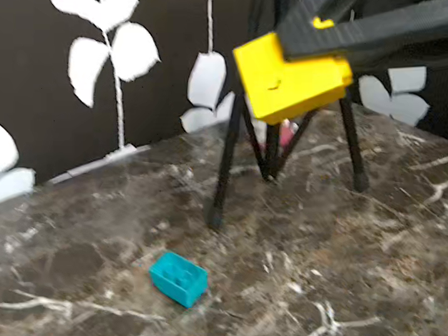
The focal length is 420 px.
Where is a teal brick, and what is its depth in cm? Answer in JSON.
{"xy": [178, 280], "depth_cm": 40.2}
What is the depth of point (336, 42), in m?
0.163
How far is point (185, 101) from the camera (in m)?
0.711
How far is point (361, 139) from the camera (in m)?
0.660
